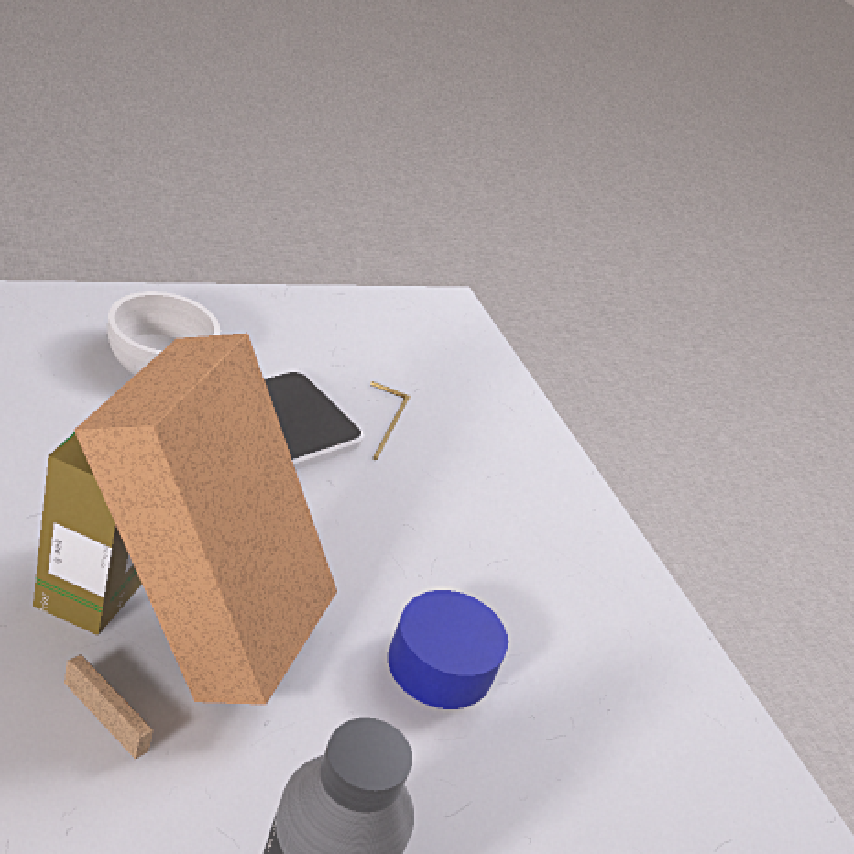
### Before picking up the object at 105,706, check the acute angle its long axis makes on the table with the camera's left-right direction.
around 43 deg

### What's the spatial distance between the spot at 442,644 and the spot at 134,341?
around 26 cm

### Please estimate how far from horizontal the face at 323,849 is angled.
around 62 deg

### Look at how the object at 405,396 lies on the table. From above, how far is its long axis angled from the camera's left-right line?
around 75 deg

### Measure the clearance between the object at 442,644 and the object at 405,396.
around 13 cm

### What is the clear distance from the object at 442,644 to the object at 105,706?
around 12 cm

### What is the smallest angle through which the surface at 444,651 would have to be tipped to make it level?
around 0 deg

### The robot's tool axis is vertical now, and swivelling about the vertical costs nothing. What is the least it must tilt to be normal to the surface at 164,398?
around 30 deg

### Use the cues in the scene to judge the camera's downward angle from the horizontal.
around 36 deg

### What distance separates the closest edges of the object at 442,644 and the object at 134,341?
around 21 cm

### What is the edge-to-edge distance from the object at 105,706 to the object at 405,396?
around 23 cm

